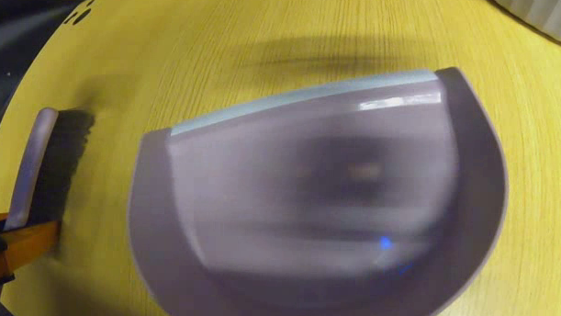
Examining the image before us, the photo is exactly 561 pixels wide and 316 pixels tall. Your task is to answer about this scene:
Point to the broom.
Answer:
(31, 167)

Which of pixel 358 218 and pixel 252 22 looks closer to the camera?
pixel 358 218

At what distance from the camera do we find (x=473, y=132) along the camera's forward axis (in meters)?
0.14

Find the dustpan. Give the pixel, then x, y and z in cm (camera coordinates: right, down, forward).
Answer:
[316,208], at (1.9, 3.0, 15.2)

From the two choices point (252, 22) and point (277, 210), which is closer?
point (277, 210)

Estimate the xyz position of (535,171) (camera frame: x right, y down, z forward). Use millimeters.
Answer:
(159, 0, 133)

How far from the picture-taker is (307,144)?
0.541 feet

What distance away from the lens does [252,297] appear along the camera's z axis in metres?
0.14

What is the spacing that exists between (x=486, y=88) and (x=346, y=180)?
0.13 m

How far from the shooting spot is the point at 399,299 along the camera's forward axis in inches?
4.49

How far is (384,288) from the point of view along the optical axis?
125 millimetres

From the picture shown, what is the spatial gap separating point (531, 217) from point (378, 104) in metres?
0.12

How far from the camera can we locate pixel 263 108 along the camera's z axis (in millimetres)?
172

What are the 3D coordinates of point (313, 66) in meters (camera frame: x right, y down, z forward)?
(0.022, -0.074, 0.198)

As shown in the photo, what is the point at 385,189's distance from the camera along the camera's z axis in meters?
0.15

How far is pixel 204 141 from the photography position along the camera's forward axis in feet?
0.59

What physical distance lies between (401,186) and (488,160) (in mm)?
50

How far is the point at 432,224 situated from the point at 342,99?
0.303 feet
